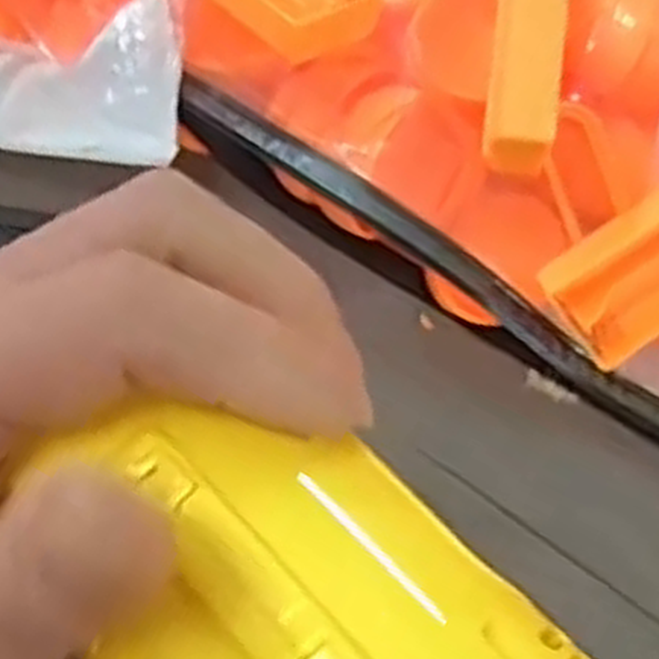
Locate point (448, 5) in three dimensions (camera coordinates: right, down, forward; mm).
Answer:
(33, -91, 319)

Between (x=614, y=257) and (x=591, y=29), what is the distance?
0.07 metres

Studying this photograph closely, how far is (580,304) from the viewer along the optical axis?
12.07 inches

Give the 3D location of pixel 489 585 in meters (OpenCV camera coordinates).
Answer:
(0.022, 0.036, 0.158)

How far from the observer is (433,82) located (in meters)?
0.32

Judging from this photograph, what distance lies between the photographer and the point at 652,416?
0.33 m

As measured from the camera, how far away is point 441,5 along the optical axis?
0.32 m

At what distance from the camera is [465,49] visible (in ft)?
1.04

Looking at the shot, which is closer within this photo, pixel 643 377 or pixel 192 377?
pixel 192 377

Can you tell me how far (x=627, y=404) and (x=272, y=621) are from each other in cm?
21.2

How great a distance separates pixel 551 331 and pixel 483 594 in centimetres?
17.9

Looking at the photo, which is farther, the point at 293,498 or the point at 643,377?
the point at 643,377

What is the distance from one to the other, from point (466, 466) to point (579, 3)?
0.14m

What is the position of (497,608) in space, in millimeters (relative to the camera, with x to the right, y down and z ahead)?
(23, 38, 155)

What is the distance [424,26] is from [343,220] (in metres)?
0.06

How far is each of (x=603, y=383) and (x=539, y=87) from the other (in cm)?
9.1

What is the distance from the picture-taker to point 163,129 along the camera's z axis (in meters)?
0.32

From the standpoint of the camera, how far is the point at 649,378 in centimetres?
33.7

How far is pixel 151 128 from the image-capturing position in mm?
322

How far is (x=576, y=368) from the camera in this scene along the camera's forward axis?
0.33 meters
